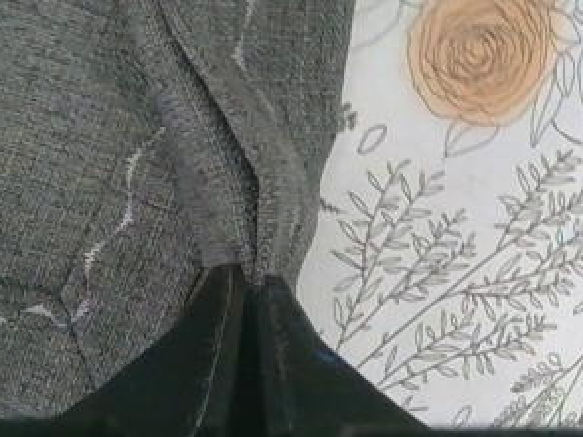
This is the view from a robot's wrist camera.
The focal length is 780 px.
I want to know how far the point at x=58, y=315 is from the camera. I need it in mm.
Roughly 178 mm.
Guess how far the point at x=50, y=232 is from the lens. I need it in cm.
Roughly 17.3 cm.
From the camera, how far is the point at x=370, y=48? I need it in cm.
Looks like 18.9 cm.
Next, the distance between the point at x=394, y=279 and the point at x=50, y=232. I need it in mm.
Just about 91 mm.
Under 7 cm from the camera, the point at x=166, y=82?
no
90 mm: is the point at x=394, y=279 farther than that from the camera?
yes
